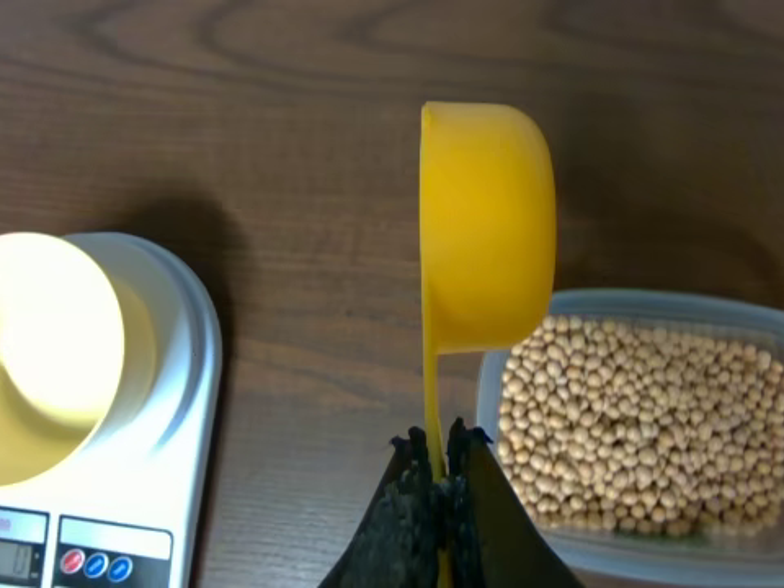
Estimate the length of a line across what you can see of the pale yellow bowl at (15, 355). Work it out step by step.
Real size ≈ 11.6 cm
Opposite edges: (17, 234), (17, 482)
Apparent size = 482 - 234 = 248 px
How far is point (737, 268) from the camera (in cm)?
30.6
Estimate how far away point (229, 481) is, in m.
0.307
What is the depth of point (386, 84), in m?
0.347
